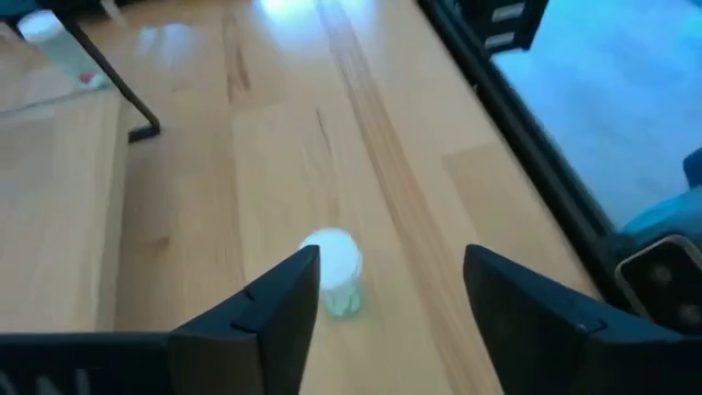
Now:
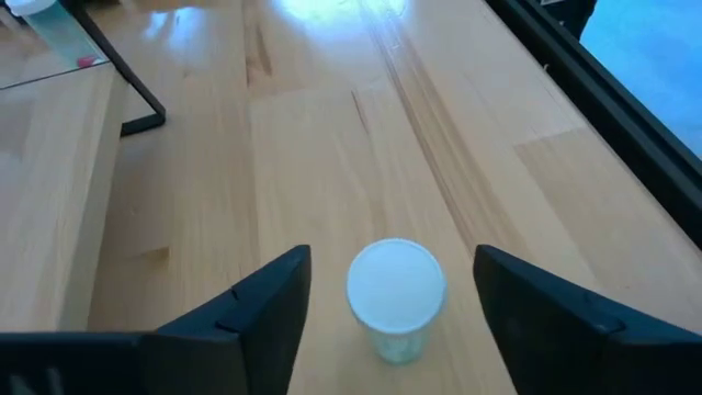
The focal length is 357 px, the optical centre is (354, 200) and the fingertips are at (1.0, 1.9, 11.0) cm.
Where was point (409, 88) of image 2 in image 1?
[363, 105]
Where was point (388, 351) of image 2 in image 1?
[334, 306]
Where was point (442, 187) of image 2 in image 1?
[383, 188]
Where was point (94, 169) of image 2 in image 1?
[112, 179]
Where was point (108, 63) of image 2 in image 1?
[112, 86]
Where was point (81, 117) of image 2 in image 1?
[96, 136]
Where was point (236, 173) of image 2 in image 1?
[221, 177]
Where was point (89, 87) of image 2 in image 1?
[100, 109]
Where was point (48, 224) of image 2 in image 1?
[81, 224]
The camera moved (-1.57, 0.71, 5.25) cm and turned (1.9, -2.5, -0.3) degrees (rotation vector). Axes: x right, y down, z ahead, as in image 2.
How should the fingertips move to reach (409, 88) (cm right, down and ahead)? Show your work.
Match in image 1: (363, 105)
Lens distortion: small
Without the rotation = (363, 105) rotated by (-1.9, 2.5, 0.3) degrees = (379, 117)
Disparity in x = 379 - 409 = -30 px
Pixels from centre = 379 - 354 = 25 px
Depth = (focal length * move right - pixels from centre * move ahead) / disparity = (357 * (-1.57) - 25 * 5.25) / (-30) = (-560.49 - 131.25) / (-30) = -691.74 / (-30) = 23.1 cm
Right of the camera = (x - centre x) * depth / focal length = (409 - 354) * 23.1 / 357 = 3.6 cm
Down from the camera = (y - centre y) * depth / focal length = (88 - 200) * 23.1 / 357 = -7.2 cm
From the fingertips = (right, down, depth) - fingertips = (3.6, -7.2, 23.1) - (1.0, 1.9, 11.0) = (2.6, -9.1, 12.1) cm
Between the fingers? no
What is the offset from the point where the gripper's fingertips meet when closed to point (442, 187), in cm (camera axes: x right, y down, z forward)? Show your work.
Match in image 1: (383, 188)
Lens distortion: small
Without the rotation = (383, 188) rotated by (-1.9, 2.5, 0.3) degrees = (399, 200)
Disparity in x = 399 - 442 = -43 px
Pixels from centre = 399 - 354 = 45 px
Depth = (focal length * move right - pixels from centre * move ahead) / disparity = (357 * (-1.57) - 45 * 5.25) / (-43) = (-560.49 - 236.25) / (-43) = -796.74 / (-43) = 18.5 cm
Right of the camera = (x - centre x) * depth / focal length = (442 - 354) * 18.5 / 357 = 4.6 cm
Down from the camera = (y - centre y) * depth / focal length = (187 - 200) * 18.5 / 357 = -0.7 cm
From the fingertips = (right, down, depth) - fingertips = (4.6, -0.7, 18.5) - (1.0, 1.9, 11.0) = (3.6, -2.6, 7.5) cm
Between the fingers? no
